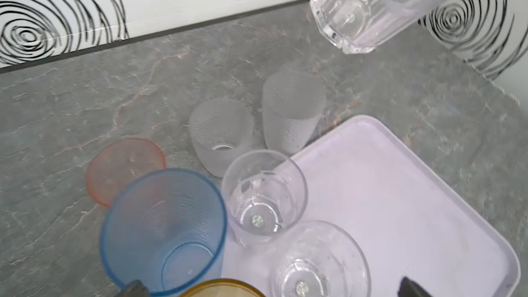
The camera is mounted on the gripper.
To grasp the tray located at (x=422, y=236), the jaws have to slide right.
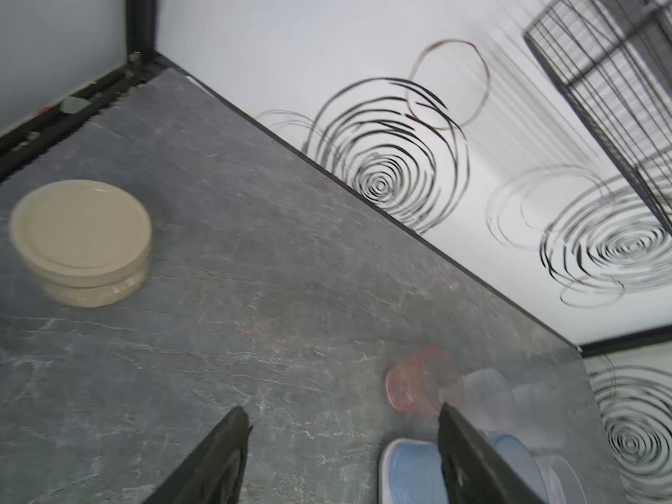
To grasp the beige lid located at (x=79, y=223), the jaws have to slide left.
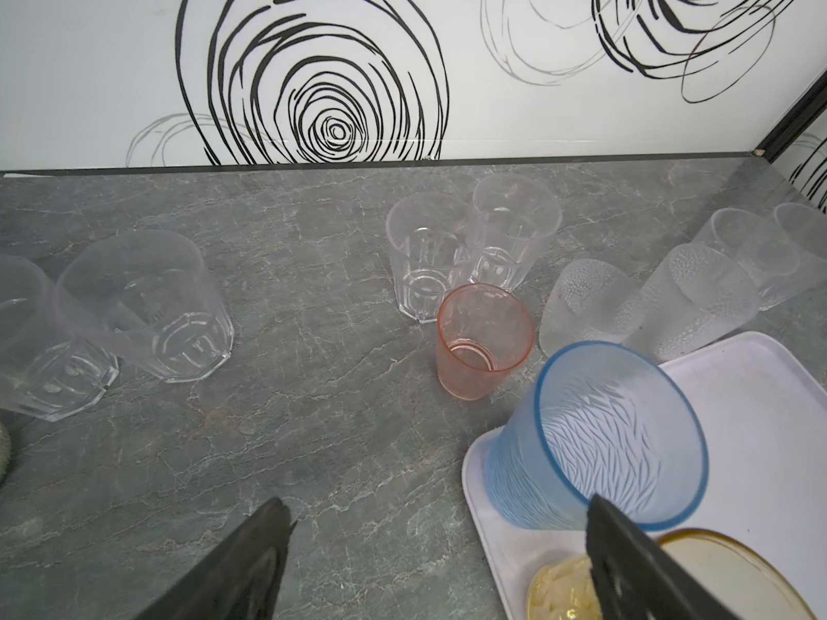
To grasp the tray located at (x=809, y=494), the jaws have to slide right.
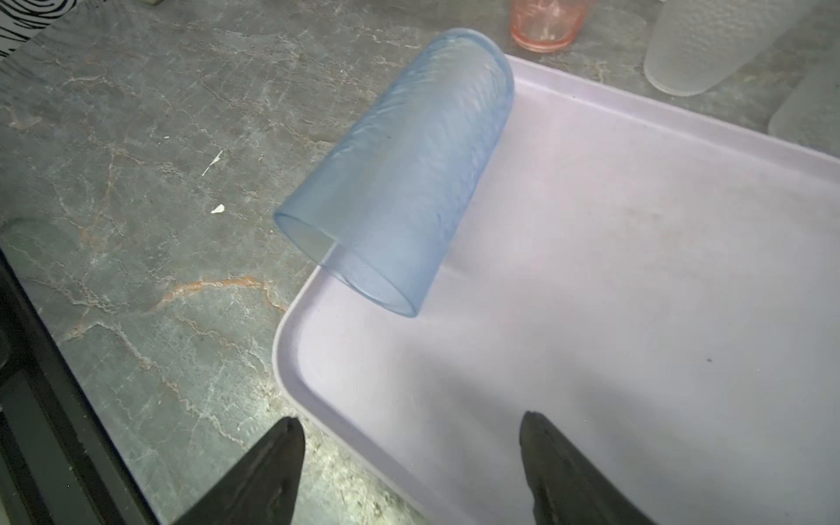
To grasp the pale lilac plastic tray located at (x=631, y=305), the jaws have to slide right.
